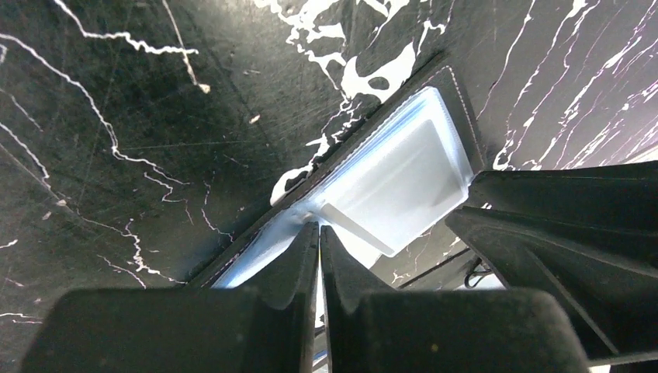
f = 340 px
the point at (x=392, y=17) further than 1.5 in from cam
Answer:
yes
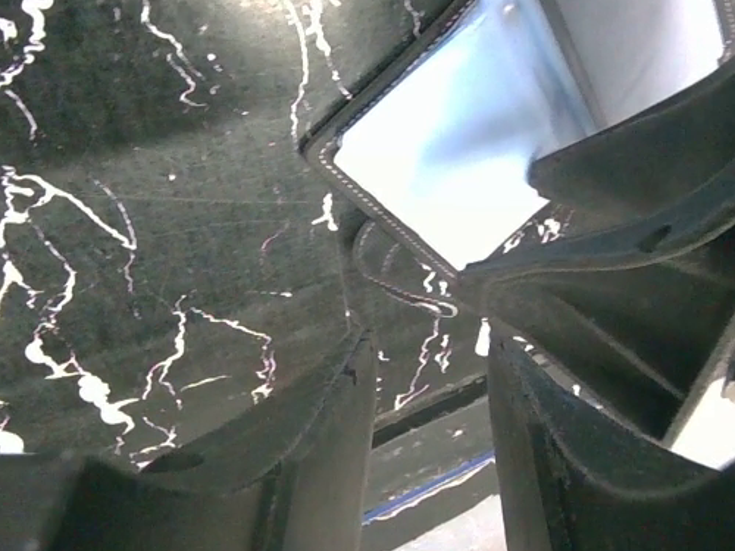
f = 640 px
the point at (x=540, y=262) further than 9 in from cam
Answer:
no
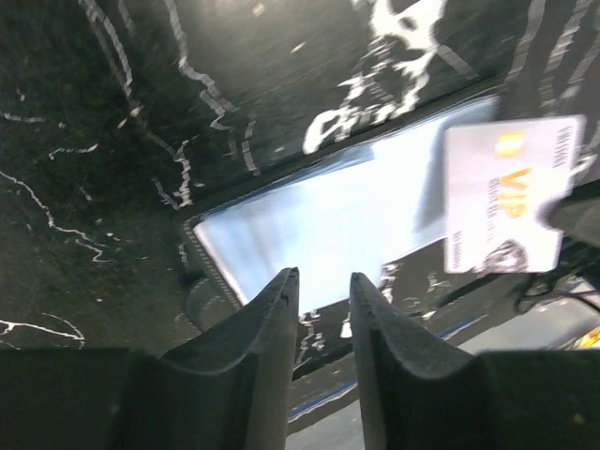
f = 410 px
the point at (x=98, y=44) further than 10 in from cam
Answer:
no
